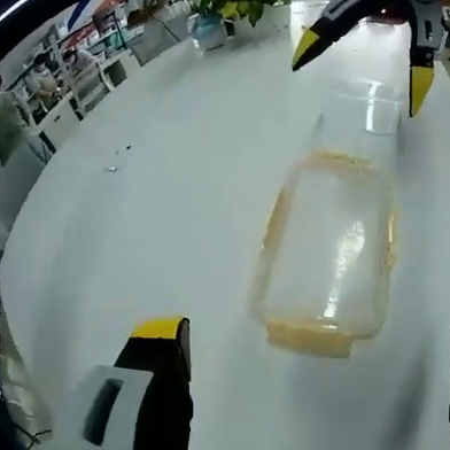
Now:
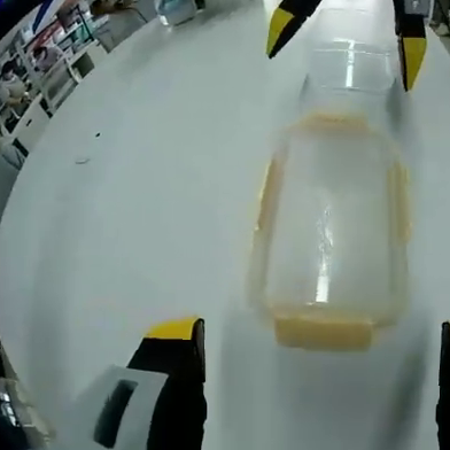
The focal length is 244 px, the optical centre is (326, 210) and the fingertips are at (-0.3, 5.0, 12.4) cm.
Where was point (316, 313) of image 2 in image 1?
[304, 325]
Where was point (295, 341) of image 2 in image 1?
[285, 349]
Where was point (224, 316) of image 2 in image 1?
[228, 323]
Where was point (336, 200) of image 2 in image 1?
[335, 229]
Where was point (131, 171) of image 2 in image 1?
[155, 182]
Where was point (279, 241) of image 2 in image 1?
[281, 261]
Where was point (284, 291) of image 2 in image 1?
[280, 304]
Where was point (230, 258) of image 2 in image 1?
[237, 272]
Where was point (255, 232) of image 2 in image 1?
[261, 251]
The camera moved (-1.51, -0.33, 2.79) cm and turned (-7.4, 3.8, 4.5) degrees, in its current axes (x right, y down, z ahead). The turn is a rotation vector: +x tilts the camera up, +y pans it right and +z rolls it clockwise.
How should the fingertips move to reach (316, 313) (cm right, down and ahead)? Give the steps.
Match in image 1: (304, 325)
Lens distortion: too large to triangulate
Estimated depth ~ 15.6 cm
Right of the camera ~ -0.7 cm
Down from the camera ~ 7.0 cm
From the fingertips = (right, down, depth) - fingertips = (-0.7, 7.0, 15.6) - (-0.3, 5.0, 12.4) = (-0.4, 2.0, 3.2) cm
Between the fingers? no
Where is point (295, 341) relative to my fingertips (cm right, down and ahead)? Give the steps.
Match in image 1: (285, 349)
Lens distortion: too large to triangulate
Estimated depth ~ 14.7 cm
Right of the camera ~ -2.1 cm
Down from the camera ~ 8.9 cm
From the fingertips = (right, down, depth) - fingertips = (-2.1, 8.9, 14.7) - (-0.3, 5.0, 12.4) = (-1.8, 3.9, 2.3) cm
Between the fingers? no
